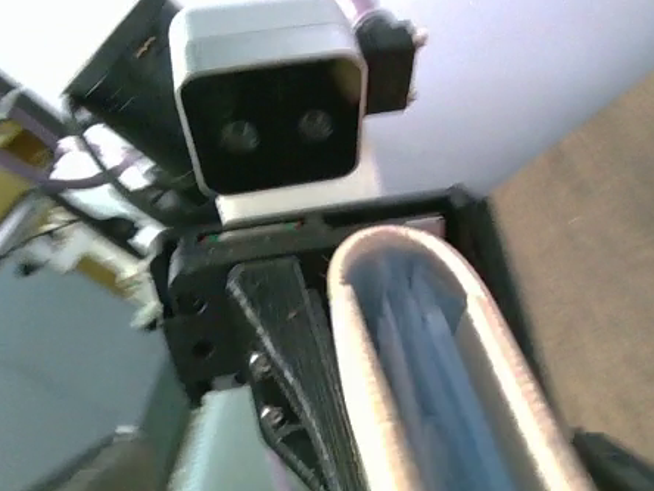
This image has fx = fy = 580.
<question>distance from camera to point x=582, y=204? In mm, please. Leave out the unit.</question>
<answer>518</answer>
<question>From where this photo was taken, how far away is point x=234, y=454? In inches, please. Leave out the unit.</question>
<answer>29.0</answer>
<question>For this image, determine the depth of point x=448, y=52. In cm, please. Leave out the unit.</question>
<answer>63.1</answer>
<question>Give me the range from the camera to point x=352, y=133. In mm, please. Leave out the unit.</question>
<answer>152</answer>
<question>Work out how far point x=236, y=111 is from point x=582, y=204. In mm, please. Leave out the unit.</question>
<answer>459</answer>
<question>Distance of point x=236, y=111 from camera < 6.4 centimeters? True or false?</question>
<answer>False.</answer>
